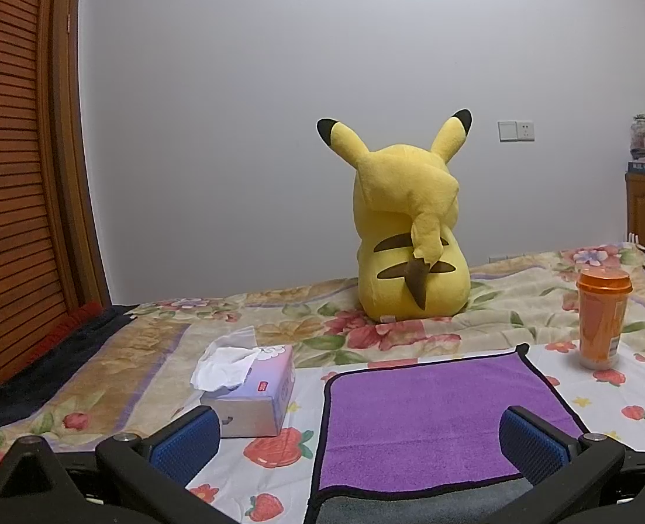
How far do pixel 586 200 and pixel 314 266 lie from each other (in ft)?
4.26

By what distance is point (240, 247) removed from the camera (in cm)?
188.5

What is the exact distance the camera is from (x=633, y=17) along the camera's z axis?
1509mm

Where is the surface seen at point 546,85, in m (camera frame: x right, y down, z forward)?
(0.975, -0.825, 1.657)

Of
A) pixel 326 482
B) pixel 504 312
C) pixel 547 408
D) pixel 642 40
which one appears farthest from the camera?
pixel 642 40

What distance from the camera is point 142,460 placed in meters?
0.08

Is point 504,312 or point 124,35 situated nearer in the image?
point 504,312

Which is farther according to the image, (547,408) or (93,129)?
(93,129)

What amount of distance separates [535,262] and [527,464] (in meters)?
1.09

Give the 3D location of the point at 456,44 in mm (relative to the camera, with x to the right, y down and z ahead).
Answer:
(551, -964, 1659)

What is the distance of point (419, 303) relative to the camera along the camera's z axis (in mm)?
808

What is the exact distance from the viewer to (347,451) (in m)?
0.42

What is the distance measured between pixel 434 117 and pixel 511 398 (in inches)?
59.20

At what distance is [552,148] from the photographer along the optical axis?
67.44 inches

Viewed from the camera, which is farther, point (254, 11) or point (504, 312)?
point (254, 11)

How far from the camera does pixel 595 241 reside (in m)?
1.78

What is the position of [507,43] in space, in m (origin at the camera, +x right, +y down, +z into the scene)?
(0.788, -1.000, 1.636)

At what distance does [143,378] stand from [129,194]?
141.8cm

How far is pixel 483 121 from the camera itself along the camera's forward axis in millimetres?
1720

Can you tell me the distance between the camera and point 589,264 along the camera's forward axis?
101.0 centimetres

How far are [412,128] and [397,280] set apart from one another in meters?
1.14

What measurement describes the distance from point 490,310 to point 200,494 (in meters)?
0.65

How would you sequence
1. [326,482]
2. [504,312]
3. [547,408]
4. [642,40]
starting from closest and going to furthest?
1. [326,482]
2. [547,408]
3. [504,312]
4. [642,40]
